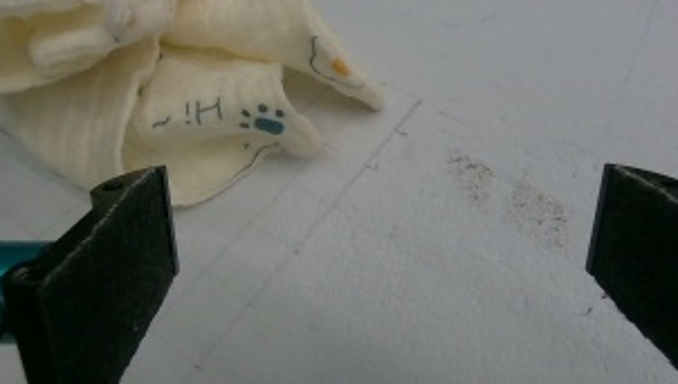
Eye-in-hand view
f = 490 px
Input: Do you think the cream cloth at (133, 59) or point (670, 180) is closer to the camera?
A) the cream cloth at (133, 59)
B) point (670, 180)
Output: B
Input: Do you think point (461, 241) or point (497, 90) is closer to the camera?
A) point (461, 241)
B) point (497, 90)
Output: A
Input: Do you think point (405, 75) or point (261, 122) is closer to the camera?
A) point (405, 75)
B) point (261, 122)
Output: B
